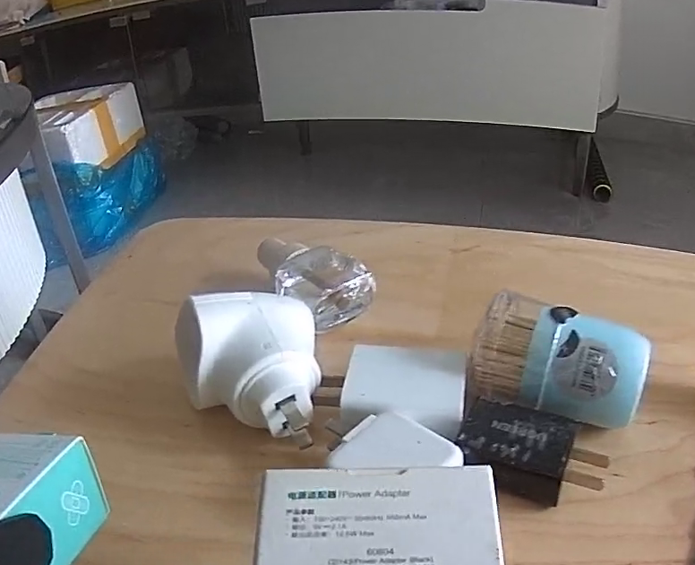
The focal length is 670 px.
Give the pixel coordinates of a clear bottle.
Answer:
(321, 279)

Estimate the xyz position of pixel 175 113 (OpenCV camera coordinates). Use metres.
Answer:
(-0.399, -0.410, 1.514)

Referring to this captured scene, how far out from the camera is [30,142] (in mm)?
612

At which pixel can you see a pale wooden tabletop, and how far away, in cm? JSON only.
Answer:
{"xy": [157, 269], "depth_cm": 42.0}

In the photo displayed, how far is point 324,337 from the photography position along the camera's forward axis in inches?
13.44

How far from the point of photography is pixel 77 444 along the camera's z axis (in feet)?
0.584

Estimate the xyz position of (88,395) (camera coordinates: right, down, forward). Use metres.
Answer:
(-0.133, 0.052, 0.322)

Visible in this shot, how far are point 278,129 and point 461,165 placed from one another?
49.3 centimetres

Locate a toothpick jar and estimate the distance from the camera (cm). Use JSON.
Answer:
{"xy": [560, 359], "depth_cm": 25.4}

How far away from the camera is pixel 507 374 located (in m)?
0.262

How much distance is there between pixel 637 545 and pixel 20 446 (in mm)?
216

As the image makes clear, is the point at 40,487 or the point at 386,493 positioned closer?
the point at 386,493

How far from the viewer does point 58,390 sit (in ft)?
1.075

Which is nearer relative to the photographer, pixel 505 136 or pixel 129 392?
pixel 129 392

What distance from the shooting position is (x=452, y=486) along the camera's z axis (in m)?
0.138

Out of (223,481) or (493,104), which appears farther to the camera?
(493,104)

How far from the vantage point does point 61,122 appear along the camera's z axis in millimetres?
1148

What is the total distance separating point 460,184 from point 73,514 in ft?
4.041

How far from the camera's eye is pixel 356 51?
43.74 inches

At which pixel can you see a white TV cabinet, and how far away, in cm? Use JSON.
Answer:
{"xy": [433, 63], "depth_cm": 109.2}

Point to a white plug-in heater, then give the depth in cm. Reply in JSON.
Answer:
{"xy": [242, 364], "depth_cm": 26.4}

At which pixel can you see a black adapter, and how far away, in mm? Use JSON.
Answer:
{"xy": [519, 454], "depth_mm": 237}

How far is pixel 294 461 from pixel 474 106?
961 millimetres
